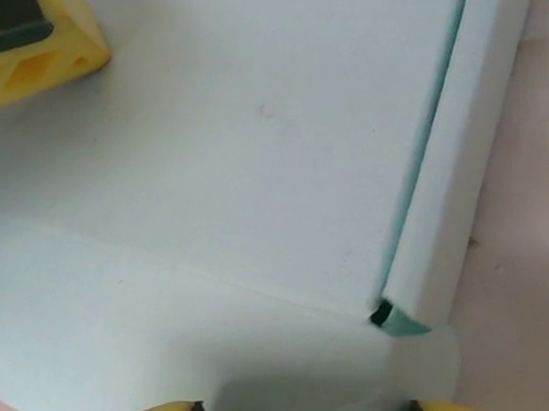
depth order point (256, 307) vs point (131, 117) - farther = Point (131, 117)
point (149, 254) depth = 11 cm
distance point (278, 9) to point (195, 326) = 6 cm
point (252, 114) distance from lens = 10 cm
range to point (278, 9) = 11 cm
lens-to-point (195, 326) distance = 10 cm
